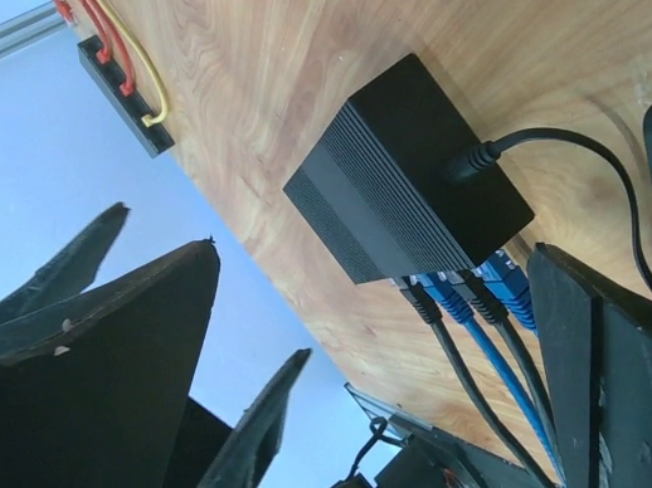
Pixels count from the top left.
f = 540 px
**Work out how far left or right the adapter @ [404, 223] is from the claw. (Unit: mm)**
Measured left/right from the fingertips, the adapter @ [404, 223] sits 11 millimetres right.

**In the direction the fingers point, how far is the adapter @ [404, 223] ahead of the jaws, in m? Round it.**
The axial distance from the jaws to the adapter @ [404, 223] is 0.03 metres.

